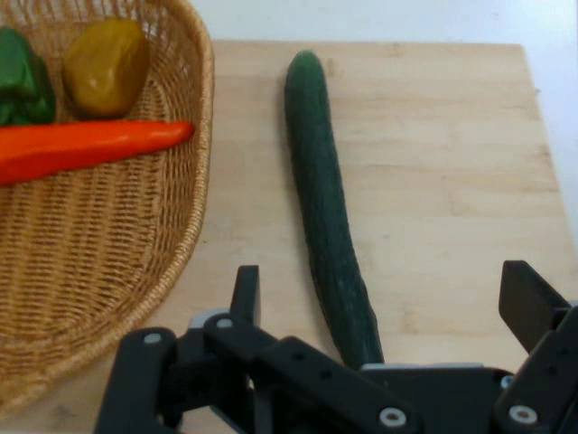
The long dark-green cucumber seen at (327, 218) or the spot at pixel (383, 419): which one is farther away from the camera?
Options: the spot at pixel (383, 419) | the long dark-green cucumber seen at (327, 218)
the long dark-green cucumber seen at (327, 218)
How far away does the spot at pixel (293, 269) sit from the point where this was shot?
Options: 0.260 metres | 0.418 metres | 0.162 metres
0.418 metres
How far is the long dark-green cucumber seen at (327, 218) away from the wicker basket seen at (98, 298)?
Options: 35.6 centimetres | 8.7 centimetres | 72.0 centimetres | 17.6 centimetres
17.6 centimetres
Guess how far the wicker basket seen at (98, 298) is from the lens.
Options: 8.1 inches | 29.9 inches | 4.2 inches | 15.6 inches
15.6 inches
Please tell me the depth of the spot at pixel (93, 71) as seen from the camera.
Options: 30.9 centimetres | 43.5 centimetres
43.5 centimetres
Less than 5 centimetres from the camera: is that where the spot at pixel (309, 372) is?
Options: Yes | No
No
